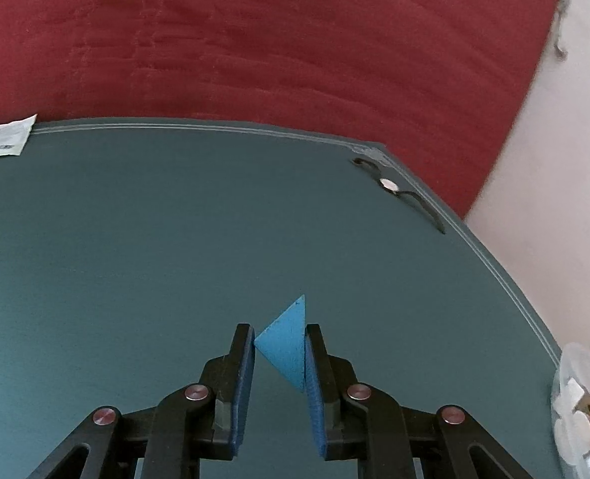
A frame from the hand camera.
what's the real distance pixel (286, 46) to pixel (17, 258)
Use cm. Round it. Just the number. 44
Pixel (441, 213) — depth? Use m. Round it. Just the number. 0.45
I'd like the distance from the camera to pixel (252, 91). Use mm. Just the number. 443
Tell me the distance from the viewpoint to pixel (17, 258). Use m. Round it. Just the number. 0.16
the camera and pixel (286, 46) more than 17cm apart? yes
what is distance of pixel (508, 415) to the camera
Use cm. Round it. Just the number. 19
